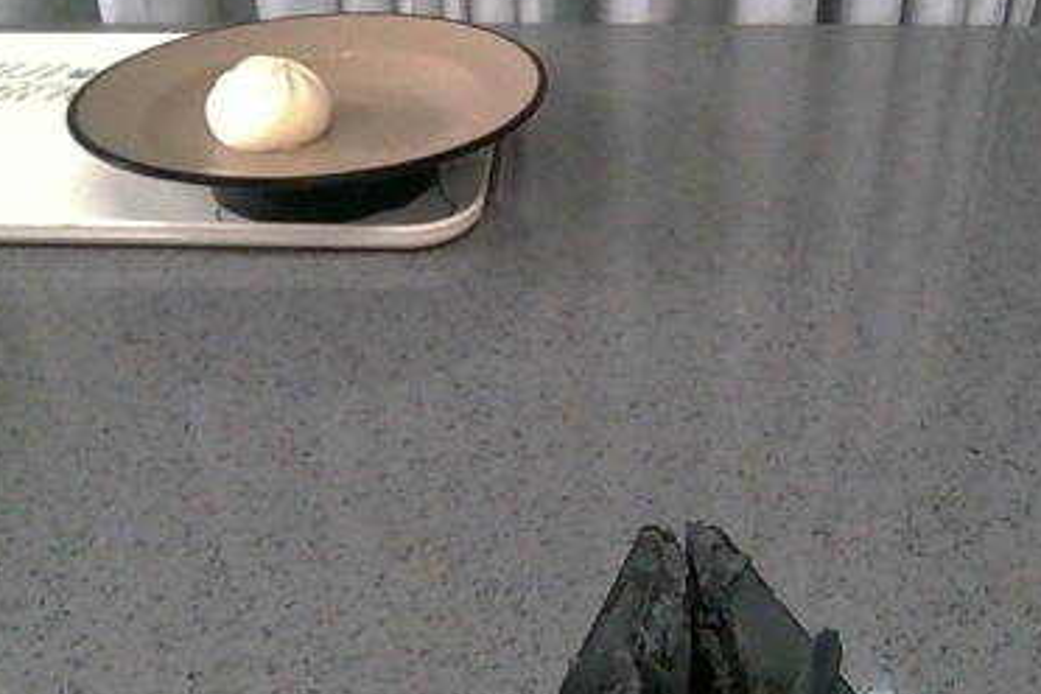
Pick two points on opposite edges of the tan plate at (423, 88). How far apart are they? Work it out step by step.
Physical size ~ 22.0 cm
Edges: (72, 131), (541, 72)
Size in the image = sqrt((541 - 72)**2 + (131 - 72)**2) = 473 px
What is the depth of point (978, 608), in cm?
31.3
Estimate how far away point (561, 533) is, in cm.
34.0
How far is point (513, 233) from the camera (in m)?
0.516
